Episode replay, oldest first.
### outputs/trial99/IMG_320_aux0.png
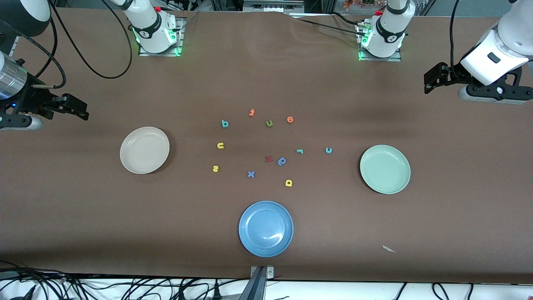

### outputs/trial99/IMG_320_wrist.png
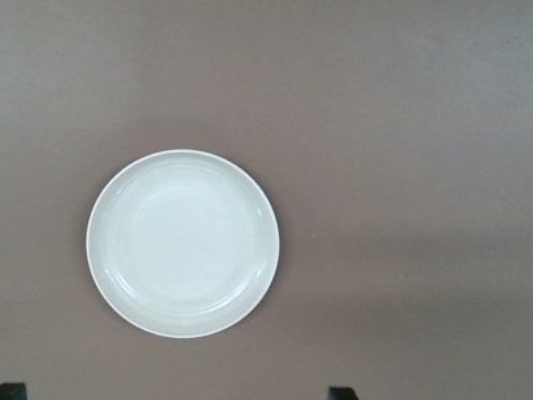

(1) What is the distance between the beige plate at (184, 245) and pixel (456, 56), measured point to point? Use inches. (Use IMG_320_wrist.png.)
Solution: 13.4
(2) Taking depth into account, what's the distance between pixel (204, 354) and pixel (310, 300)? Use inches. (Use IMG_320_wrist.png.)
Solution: 5.2
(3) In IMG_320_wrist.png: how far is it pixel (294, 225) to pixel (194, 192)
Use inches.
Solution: 4.4
